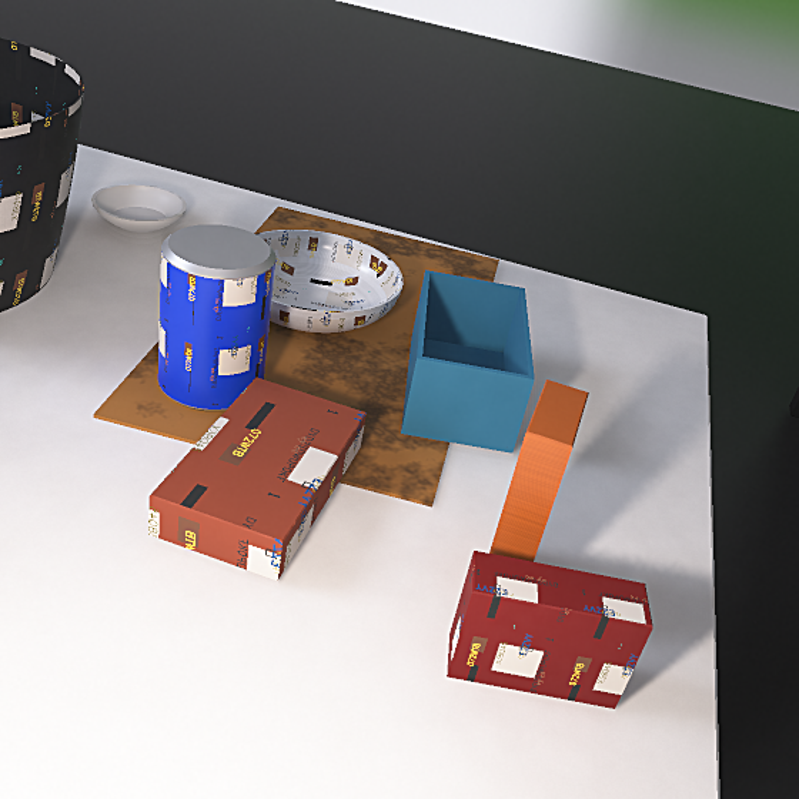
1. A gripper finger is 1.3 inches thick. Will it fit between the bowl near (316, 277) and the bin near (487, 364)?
no
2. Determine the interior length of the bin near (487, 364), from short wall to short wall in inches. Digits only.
5.1
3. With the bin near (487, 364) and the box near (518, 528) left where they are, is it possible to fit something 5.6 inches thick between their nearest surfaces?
no
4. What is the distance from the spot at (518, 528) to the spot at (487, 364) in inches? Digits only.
10.7
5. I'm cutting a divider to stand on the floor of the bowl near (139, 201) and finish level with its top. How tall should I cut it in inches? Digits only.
0.6
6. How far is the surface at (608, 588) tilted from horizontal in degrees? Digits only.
0
